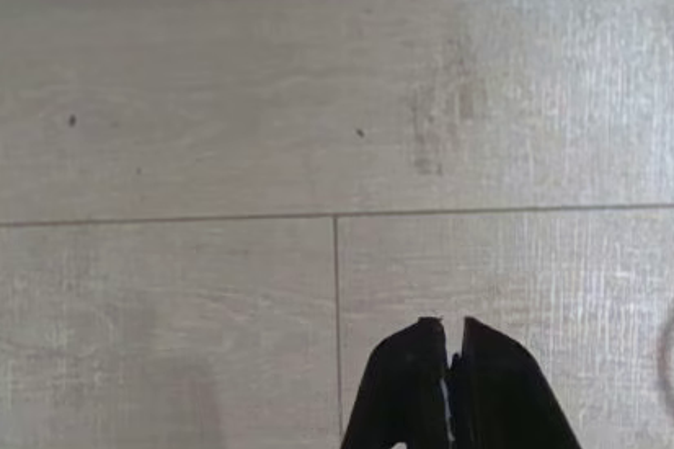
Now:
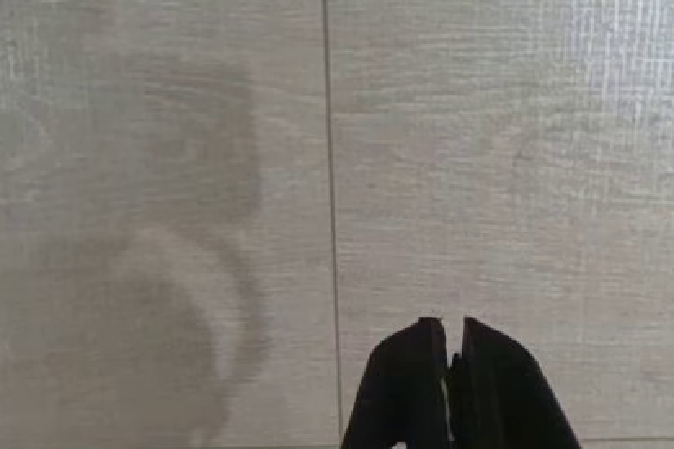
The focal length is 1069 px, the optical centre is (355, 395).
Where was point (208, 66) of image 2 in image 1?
[244, 276]
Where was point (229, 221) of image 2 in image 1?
[255, 398]
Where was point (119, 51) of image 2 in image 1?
[176, 265]
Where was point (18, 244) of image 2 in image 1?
[84, 415]
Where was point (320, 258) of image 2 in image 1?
[329, 428]
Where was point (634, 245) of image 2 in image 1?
[583, 417]
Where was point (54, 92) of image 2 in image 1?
[123, 295]
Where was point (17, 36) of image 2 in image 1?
[98, 254]
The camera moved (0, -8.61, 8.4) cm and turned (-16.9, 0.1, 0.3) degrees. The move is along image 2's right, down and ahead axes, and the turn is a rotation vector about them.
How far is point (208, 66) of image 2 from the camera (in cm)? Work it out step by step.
In image 1: (244, 276)
Lens distortion: small
Corrected for the turn = (244, 276) rotated by (16.9, -0.1, -0.3) degrees = (231, -64)
Disparity in y = -64 - 66 = -130 px
Pixels from centre = -64 - 395 = -459 px
Depth = (focal length · move down - pixels from centre · move ahead) / disparity = (1069 · (-8.61) - (-459) · 8.4) / (-130) = (-9204.09 - (-3855.6)) / (-130) = -5348.49 / (-130) = 41.1 cm
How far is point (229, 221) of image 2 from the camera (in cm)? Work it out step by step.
In image 1: (255, 398)
Lens distortion: small
Corrected for the turn = (255, 398) rotated by (16.9, -0.1, -0.3) degrees = (248, 74)
Disparity in y = 74 - 221 = -147 px
Pixels from centre = 74 - 395 = -321 px
Depth = (focal length · move down - pixels from centre · move ahead) / disparity = (1069 · (-8.61) - (-321) · 8.4) / (-147) = (-9204.09 - (-2696.4)) / (-147) = -6507.69 / (-147) = 44.3 cm
